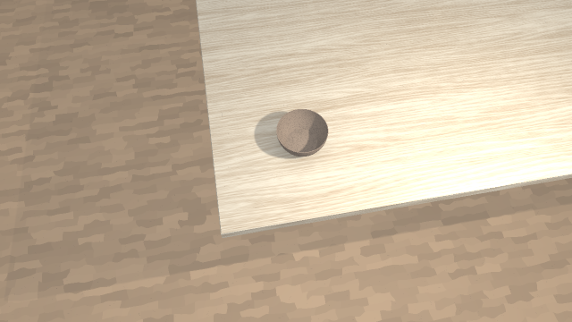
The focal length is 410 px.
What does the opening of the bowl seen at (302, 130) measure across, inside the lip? 11.5 cm
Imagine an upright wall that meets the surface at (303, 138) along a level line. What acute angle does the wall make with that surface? 90°
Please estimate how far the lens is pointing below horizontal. 62°
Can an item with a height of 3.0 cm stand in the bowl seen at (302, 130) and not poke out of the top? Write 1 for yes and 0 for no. 1
